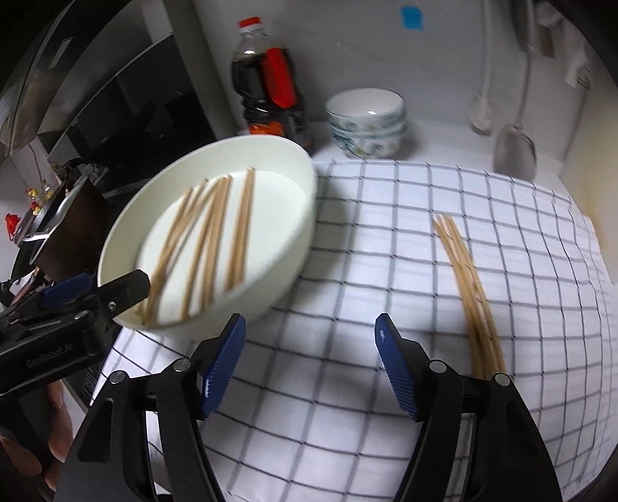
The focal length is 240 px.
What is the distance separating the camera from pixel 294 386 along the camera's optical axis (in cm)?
18.5

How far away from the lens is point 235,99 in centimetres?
37.2

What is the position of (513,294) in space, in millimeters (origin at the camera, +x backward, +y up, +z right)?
(-188, -34, 223)

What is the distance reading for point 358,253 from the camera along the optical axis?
0.252 metres

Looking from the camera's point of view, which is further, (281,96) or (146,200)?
(146,200)

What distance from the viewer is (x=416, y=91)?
0.292 m

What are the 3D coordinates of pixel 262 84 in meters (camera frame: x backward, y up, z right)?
(-0.264, 0.255, -0.069)

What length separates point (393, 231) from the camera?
0.260 m

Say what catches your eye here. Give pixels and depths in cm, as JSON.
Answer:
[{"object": "checked cloth", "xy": [386, 239], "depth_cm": 25.5}]

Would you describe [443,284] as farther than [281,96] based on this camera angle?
No

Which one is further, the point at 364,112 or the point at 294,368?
the point at 364,112

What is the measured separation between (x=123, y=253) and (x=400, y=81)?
0.502 metres

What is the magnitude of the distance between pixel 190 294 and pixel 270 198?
15.3 cm

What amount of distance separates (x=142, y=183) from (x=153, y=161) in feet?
0.329

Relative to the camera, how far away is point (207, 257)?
9.90 inches

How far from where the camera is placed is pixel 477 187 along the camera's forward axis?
260mm

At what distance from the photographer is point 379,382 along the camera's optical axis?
0.579 ft

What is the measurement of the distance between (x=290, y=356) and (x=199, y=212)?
232mm
